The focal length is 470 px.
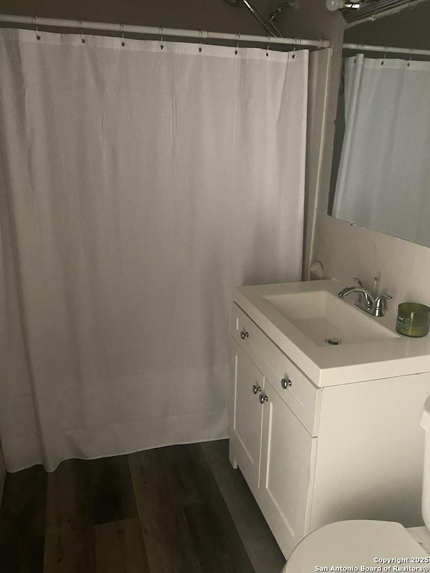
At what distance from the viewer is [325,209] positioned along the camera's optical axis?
2113 millimetres

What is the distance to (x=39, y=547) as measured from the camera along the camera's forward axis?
68.0 inches

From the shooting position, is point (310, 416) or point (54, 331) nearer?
point (310, 416)

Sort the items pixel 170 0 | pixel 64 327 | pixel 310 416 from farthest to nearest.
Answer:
pixel 170 0 → pixel 64 327 → pixel 310 416

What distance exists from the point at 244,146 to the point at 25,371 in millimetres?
1360

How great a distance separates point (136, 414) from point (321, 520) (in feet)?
3.50

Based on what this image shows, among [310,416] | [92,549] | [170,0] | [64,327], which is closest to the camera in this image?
[310,416]

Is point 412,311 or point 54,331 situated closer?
point 412,311

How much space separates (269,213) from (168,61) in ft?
2.47

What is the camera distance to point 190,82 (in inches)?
73.9

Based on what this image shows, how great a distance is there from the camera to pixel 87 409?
2158 millimetres

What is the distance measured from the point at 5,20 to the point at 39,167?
50cm

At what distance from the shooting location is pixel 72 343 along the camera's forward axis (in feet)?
6.79

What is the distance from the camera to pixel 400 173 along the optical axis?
1635mm

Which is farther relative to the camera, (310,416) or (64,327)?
(64,327)

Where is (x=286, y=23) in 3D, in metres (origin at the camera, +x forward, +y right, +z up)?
(2.40, 0.36, 1.34)

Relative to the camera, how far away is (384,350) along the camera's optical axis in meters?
1.39

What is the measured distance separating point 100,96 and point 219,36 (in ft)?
1.68

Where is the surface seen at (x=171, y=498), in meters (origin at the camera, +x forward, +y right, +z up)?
(1.97, -0.18, -0.88)

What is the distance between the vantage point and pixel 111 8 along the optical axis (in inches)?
95.0

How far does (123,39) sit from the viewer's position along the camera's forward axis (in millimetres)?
1759

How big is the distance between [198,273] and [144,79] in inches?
32.4

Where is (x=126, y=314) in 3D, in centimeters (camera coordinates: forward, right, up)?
(210, -39, -12)
